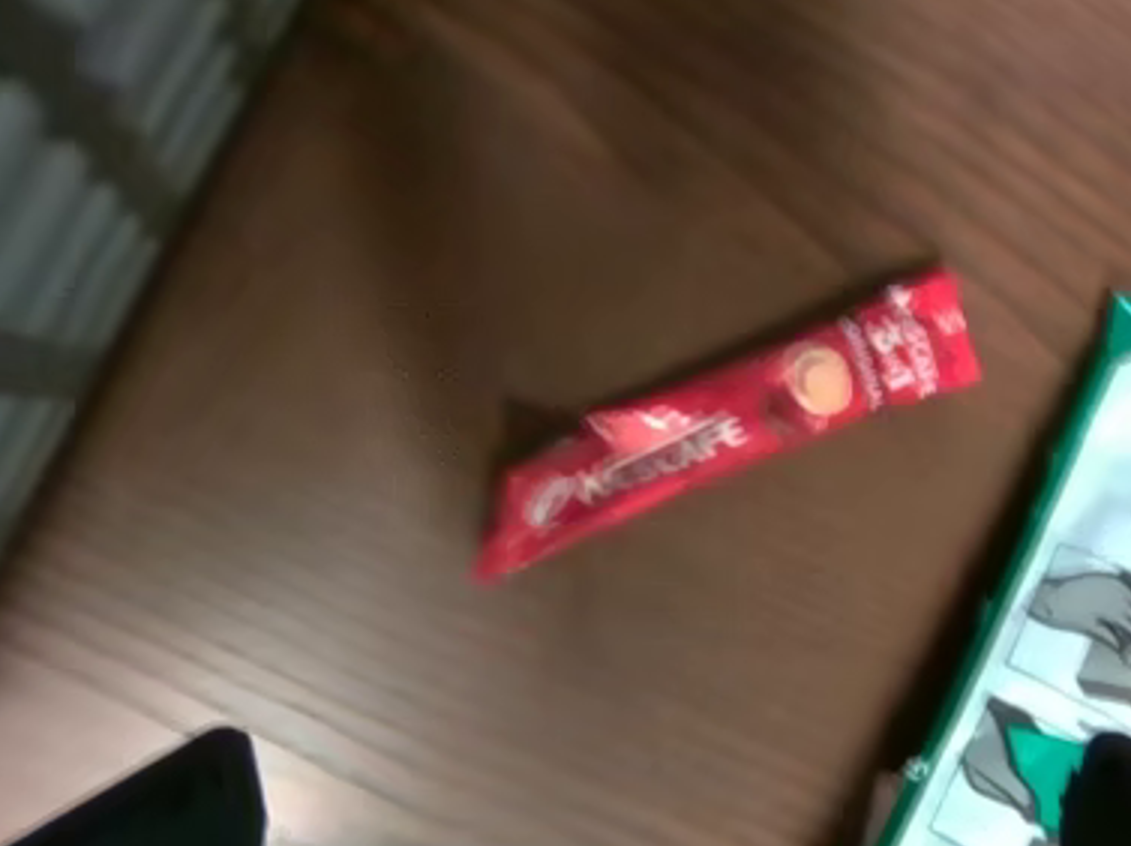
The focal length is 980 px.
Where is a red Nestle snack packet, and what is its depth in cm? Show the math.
Position in the image: (886, 355)
Endpoints: (495, 512), (964, 320)
Size in the image = √((964 − 495)² + (512 − 320)²) = 507 px
Physical size ≈ 14.2 cm
Distance from the camera = focal length × physical size / size in the image = 980 × 14.2 / 507 = 27.4 cm
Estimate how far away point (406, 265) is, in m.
0.26
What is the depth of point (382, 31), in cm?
25.7
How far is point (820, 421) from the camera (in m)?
0.27
